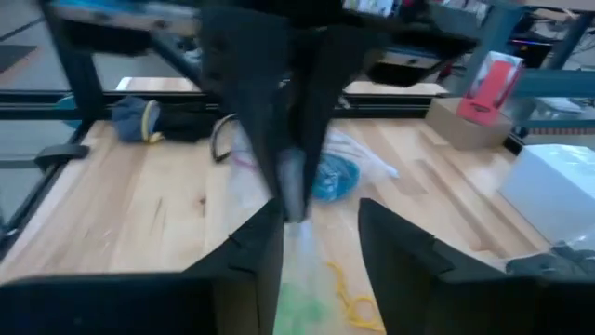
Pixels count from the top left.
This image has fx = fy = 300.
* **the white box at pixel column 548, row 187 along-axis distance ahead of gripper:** 10 inches
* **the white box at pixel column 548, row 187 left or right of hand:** right
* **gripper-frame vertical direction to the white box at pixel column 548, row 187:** down
